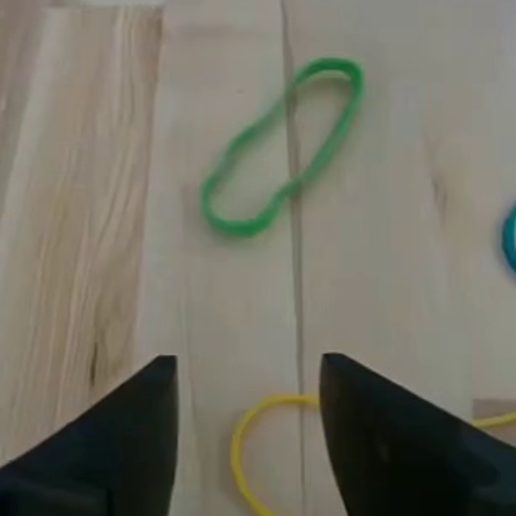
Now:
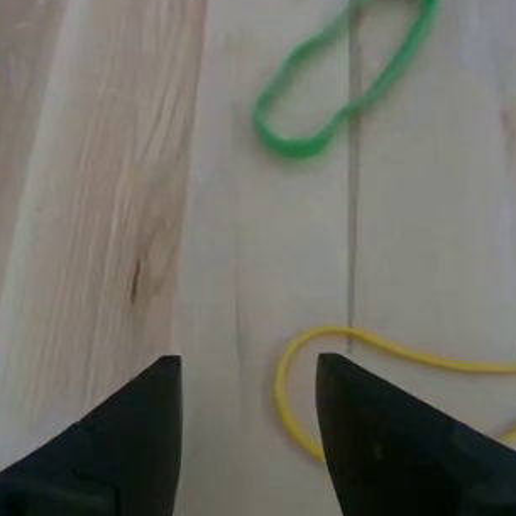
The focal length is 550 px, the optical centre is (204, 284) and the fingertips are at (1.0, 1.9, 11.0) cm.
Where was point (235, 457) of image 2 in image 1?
out of view
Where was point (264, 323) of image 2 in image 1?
[218, 396]
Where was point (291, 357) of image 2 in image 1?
[245, 430]
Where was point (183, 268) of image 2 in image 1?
[138, 345]
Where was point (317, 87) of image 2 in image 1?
[258, 168]
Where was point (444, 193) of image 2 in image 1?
[382, 260]
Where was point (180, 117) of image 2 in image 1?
[133, 204]
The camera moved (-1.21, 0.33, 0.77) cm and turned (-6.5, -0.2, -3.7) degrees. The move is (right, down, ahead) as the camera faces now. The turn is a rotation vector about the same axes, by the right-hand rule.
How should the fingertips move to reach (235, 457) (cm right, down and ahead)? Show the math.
Match in image 1: out of view, so can't triangulate
Depth by eye ≈ 12.7 cm
Right of the camera = (x − centre x) × depth ÷ focal length = (235 − 204) × 12.7 ÷ 550 = 0.7 cm
Down from the camera = (y − centre y) × depth ÷ focal length = (457 − 284) × 12.7 ÷ 550 = 4.0 cm
From the fingertips = (right, down, depth) − fingertips = (0.7, 4.0, 12.7) − (1.0, 1.9, 11.0) = (-0.3, 2.1, 1.7) cm
Between the fingers? no
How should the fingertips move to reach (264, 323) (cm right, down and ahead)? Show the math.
Match in image 1: (218, 396)
Lens distortion: small
Without the rotation = (218, 396) rotated by (6.5, 0.2, 3.7) degrees = (215, 333)
Shift in x = 215 − 264 = -49 px
Pixels from centre = 215 − 204 = 11 px
Depth = (focal length × move right − pixels from centre × move ahead) ÷ shift = (550 × (-1.21) − 11 × 0.77) ÷ (-49) = (-665.5 − 8.47) ÷ (-49) = -673.97 ÷ (-49) = 13.8 cm
Right of the camera = (x − centre x) × depth ÷ focal length = (264 − 204) × 13.8 ÷ 550 = 1.5 cm
Down from the camera = (y − centre y) × depth ÷ focal length = (323 − 284) × 13.8 ÷ 550 = 1.0 cm
From the fingertips = (right, down, depth) − fingertips = (1.5, 1.0, 13.8) − (1.0, 1.9, 11.0) = (0.5, -0.9, 2.8) cm
Between the fingers? no
